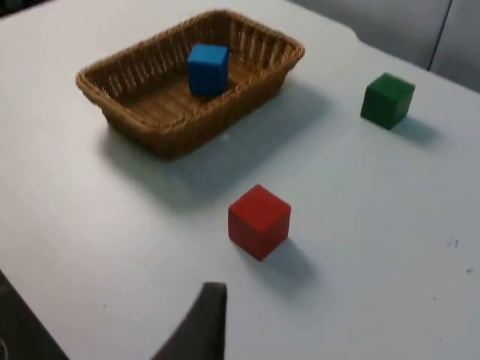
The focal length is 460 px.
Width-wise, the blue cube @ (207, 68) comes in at 6 centimeters.
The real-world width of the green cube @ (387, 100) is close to 7 centimeters.
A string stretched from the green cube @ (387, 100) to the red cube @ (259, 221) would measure 29 centimeters.
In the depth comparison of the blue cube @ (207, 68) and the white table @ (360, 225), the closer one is the white table.
